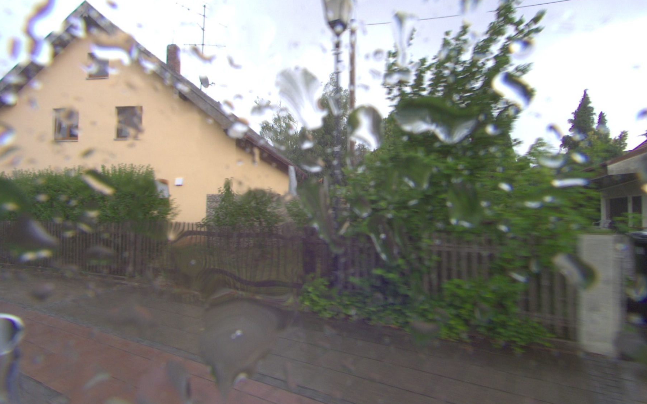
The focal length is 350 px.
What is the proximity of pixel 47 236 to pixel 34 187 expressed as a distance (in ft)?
4.56

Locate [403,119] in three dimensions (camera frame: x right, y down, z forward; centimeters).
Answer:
(106, -106, 473)

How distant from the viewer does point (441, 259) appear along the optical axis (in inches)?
163

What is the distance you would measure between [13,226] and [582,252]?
11.1 metres

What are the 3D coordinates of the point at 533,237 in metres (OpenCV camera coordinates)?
(2.15, 0.35, 3.63)

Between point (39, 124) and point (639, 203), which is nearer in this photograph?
point (39, 124)

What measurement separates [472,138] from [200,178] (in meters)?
10.4

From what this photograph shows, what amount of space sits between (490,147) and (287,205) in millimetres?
6900

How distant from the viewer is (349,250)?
4918 mm

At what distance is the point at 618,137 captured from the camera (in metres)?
27.1

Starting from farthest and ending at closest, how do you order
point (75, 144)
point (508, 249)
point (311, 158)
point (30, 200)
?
point (311, 158), point (75, 144), point (30, 200), point (508, 249)

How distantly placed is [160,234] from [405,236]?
4.50 meters

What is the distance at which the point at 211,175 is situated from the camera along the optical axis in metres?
12.7

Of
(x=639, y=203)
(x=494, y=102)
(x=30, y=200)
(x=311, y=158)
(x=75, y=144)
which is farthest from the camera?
(x=311, y=158)

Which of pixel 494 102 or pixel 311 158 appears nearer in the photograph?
pixel 494 102

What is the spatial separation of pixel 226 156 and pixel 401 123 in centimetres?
900

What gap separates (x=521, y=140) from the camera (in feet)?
15.4

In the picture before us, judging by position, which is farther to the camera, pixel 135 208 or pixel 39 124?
pixel 39 124

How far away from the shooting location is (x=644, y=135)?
2265cm

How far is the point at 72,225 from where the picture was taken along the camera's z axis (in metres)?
7.50

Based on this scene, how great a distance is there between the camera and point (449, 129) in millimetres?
4242

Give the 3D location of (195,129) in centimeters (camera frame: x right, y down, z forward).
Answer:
(-462, -253, 1280)

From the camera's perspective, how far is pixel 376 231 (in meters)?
4.12
